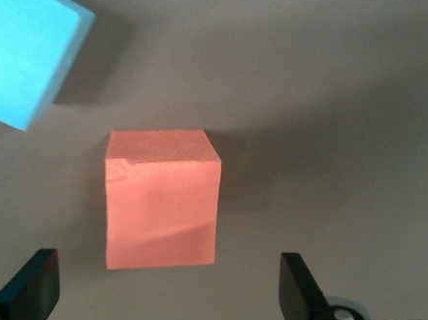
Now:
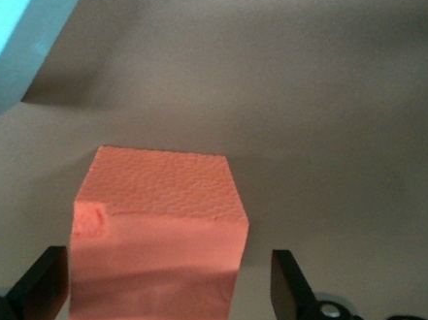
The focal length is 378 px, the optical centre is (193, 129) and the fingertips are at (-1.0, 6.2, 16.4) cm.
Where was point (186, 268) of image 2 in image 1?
[183, 196]
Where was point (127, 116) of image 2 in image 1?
[129, 107]
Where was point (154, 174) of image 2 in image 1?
[155, 142]
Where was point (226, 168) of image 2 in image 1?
[204, 135]
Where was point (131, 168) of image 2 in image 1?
[138, 140]
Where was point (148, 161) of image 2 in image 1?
[148, 136]
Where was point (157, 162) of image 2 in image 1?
[155, 136]
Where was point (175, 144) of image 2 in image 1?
[165, 124]
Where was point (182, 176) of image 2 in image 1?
[174, 142]
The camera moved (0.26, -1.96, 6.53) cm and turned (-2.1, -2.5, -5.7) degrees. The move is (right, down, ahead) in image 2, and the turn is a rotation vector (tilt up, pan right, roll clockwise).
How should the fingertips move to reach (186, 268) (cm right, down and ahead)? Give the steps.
Match in image 1: (183, 196)
Lens distortion: small
Corrected for the turn = (183, 196) rotated by (2.1, 2.5, 5.7) degrees = (194, 181)
Parallax in y = 181 - 268 = -87 px
Pixels from centre = 181 - 129 = 52 px
Depth = (focal length * move down - pixels from centre * move ahead) / parallax = (378 * (-1.96) - 52 * 6.53) / (-87) = (-740.88 - 339.56) / (-87) = -1080.44 / (-87) = 12.4 cm
Right of the camera = (x - centre x) * depth / focal length = (186 - 193) * 12.4 / 378 = -0.2 cm
Down from the camera = (y - centre y) * depth / focal length = (268 - 129) * 12.4 / 378 = 4.6 cm
From the fingertips = (right, down, depth) - fingertips = (-0.2, 4.6, 12.4) - (-1.0, 6.2, 16.4) = (0.8, -1.6, -4.0) cm
Between the fingers? no
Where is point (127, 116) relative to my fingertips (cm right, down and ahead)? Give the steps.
Match in image 1: (129, 107)
Lens distortion: small
Corrected for the turn = (129, 107) rotated by (2.1, 2.5, 5.7) degrees = (149, 88)
Parallax in y = 88 - 116 = -28 px
Pixels from centre = 88 - 129 = -41 px
Depth = (focal length * move down - pixels from centre * move ahead) / parallax = (378 * (-1.96) - (-41) * 6.53) / (-28) = (-740.88 - (-267.73)) / (-28) = -473.15 / (-28) = 16.9 cm
Right of the camera = (x - centre x) * depth / focal length = (127 - 193) * 16.9 / 378 = -3.0 cm
Down from the camera = (y - centre y) * depth / focal length = (116 - 129) * 16.9 / 378 = -0.6 cm
From the fingertips = (right, down, depth) - fingertips = (-3.0, -0.6, 16.9) - (-1.0, 6.2, 16.4) = (-2.0, -6.8, 0.5) cm
Between the fingers? no
